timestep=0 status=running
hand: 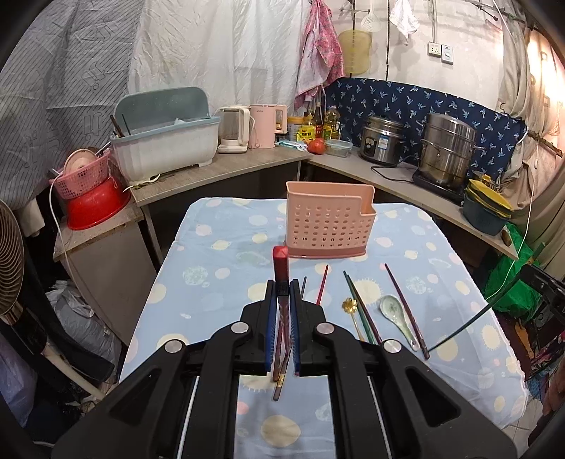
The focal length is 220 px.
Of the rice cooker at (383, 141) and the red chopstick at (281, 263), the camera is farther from the rice cooker.
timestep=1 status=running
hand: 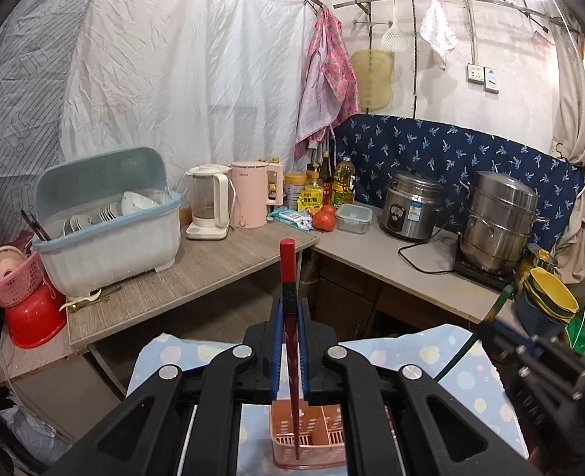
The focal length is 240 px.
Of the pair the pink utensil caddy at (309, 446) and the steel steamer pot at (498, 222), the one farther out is the steel steamer pot.
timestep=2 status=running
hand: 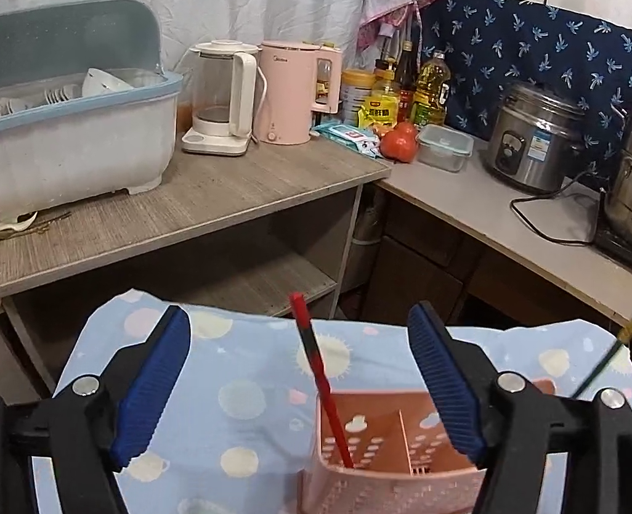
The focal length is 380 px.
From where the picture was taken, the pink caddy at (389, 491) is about 8.5 inches away.
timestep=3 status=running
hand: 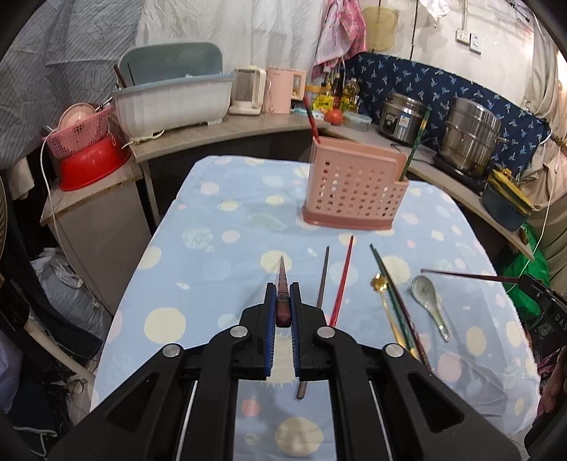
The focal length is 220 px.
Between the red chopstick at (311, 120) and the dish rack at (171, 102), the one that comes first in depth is the red chopstick.
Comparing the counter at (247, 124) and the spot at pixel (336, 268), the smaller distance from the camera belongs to the spot at pixel (336, 268).
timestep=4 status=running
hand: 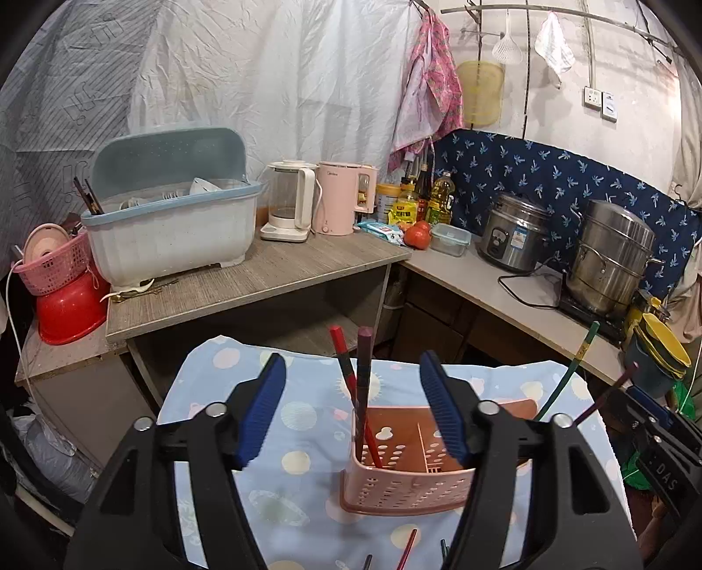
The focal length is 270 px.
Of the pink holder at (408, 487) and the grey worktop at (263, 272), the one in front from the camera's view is the pink holder.
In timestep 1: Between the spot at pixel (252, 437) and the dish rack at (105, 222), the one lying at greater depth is the dish rack at (105, 222).
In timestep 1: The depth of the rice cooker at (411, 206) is 33.9 inches.
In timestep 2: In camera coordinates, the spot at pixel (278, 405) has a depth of 14.7 inches.
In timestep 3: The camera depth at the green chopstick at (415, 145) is 13.6 inches.
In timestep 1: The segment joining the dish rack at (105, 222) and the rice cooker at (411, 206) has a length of 38.8 inches.
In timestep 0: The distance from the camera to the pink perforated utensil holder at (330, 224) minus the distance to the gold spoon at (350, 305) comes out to 2.7 inches.
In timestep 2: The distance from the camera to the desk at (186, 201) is 23.1 inches.
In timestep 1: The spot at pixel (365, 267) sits 29.0 inches from the camera.
